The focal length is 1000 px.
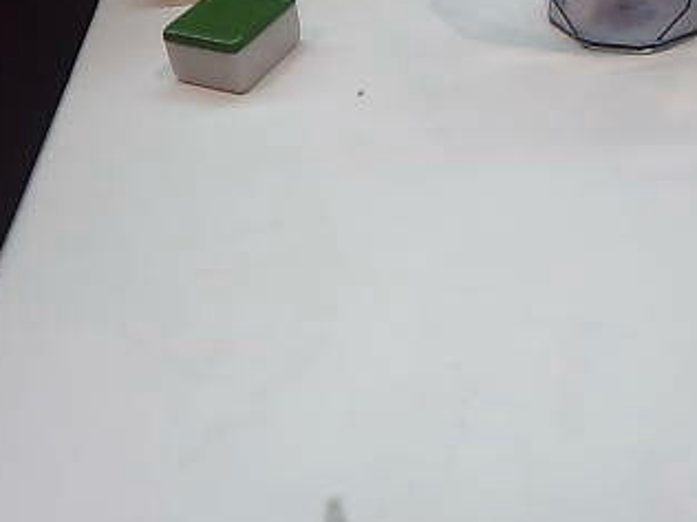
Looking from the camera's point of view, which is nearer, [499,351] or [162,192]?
[499,351]

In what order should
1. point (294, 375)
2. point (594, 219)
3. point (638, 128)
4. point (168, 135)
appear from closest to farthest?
point (294, 375) → point (594, 219) → point (638, 128) → point (168, 135)

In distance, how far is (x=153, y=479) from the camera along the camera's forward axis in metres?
0.25

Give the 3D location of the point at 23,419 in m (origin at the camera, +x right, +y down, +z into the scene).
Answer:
(-0.082, 0.040, 0.271)

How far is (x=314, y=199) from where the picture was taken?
32.5 centimetres

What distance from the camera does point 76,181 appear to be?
1.136ft

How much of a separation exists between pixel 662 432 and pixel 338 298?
0.10 metres

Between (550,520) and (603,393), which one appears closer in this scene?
(550,520)

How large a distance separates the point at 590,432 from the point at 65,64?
10.23 inches

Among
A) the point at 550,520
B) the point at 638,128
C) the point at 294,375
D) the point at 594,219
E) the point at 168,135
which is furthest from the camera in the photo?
the point at 168,135

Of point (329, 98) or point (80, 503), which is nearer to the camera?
point (80, 503)

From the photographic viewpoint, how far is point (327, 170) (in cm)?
33.5

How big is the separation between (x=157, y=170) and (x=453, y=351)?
13.1cm

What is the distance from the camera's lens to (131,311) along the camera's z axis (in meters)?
0.30

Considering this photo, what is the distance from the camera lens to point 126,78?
393 mm

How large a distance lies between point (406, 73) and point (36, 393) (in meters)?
0.18

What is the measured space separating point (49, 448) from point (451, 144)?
0.513ft

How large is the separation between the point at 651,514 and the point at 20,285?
19.1cm

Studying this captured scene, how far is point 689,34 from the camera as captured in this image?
370 millimetres

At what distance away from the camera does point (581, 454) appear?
240 millimetres

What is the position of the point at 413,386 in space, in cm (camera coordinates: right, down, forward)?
(1.7, 3.2, 26.2)

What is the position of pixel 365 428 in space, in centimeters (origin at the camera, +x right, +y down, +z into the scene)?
(0.4, 4.1, 25.5)

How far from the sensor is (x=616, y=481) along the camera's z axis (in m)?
0.23
